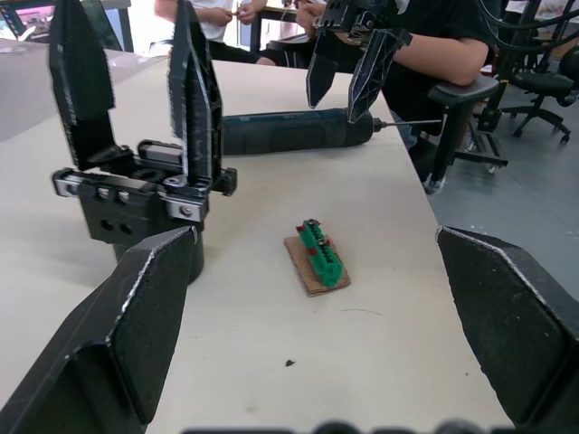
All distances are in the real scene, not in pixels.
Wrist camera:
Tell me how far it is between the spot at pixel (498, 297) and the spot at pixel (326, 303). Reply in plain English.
Just about 130 mm.

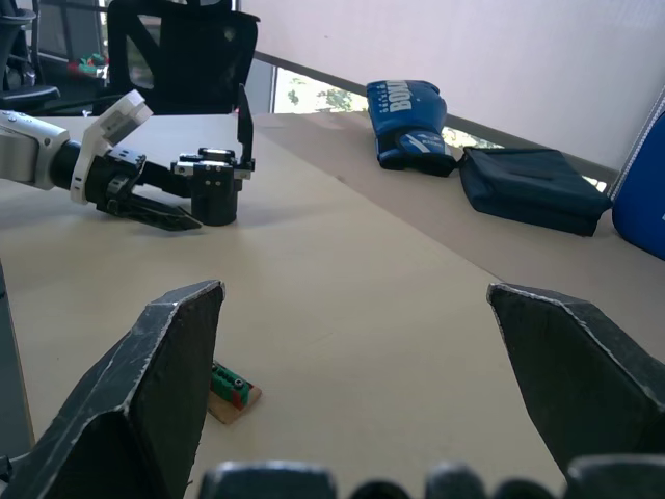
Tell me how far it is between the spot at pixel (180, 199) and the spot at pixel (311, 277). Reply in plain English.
Just about 189 mm.

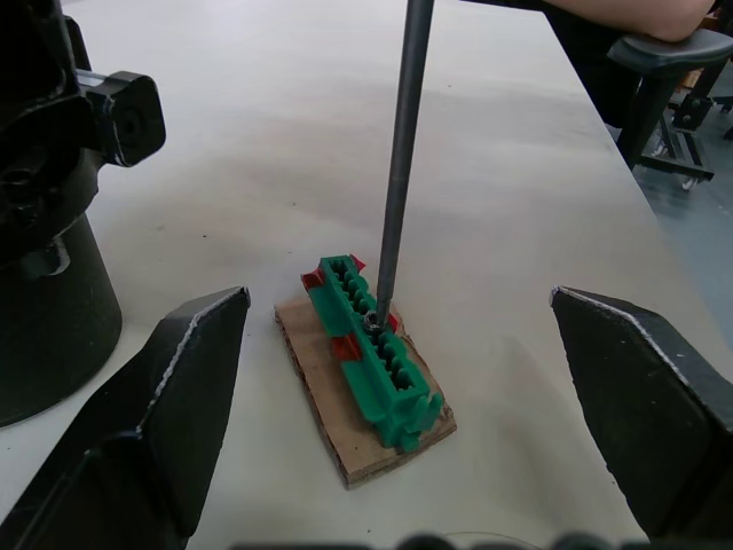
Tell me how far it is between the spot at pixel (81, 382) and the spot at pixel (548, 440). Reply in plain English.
Just about 104 mm.

